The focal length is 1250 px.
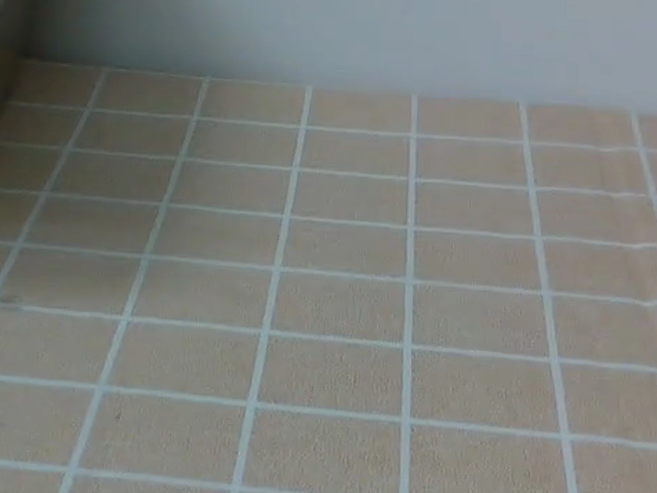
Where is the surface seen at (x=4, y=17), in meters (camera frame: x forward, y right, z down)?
(0.504, -0.130, -0.092)

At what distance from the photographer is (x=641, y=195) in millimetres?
517

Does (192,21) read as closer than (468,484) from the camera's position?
No

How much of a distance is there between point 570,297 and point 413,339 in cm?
6.4

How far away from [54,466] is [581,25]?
1.079 ft

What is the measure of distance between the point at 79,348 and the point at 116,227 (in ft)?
0.258

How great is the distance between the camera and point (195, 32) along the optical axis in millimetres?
590

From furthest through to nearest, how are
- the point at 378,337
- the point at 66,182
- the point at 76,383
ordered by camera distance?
the point at 66,182
the point at 378,337
the point at 76,383

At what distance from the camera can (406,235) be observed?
47.8cm

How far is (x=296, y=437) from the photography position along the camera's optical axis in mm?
369

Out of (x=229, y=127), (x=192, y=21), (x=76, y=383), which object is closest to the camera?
(x=76, y=383)

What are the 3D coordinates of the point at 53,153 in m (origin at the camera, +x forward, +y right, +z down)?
(0.516, -0.114, -0.039)

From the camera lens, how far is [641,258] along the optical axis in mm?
473

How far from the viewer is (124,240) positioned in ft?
1.509

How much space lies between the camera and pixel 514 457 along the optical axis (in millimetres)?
370

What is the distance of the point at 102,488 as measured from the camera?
0.344 meters

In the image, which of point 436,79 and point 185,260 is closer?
point 185,260

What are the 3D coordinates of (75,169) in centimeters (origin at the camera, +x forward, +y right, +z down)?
(50.5, -10.3, -3.2)

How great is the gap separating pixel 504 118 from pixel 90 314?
0.235 m

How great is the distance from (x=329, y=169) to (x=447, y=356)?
0.134 meters

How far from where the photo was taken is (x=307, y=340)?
41.3 cm

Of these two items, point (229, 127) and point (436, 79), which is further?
point (436, 79)

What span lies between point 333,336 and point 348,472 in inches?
2.74
